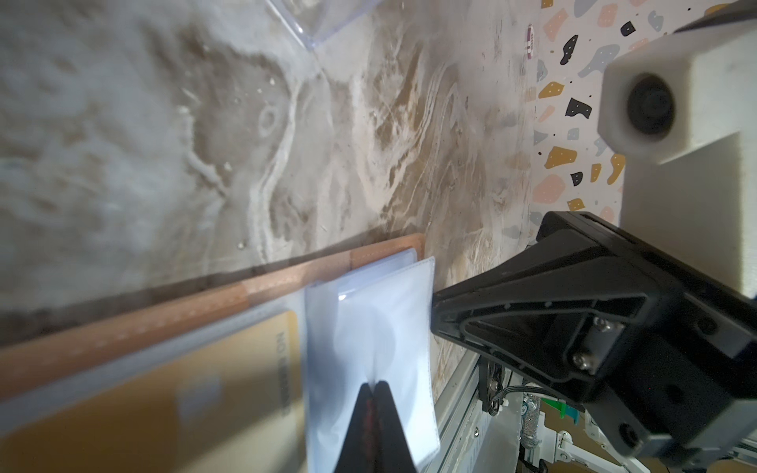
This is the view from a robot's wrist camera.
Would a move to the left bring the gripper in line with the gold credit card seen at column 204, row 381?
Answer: yes
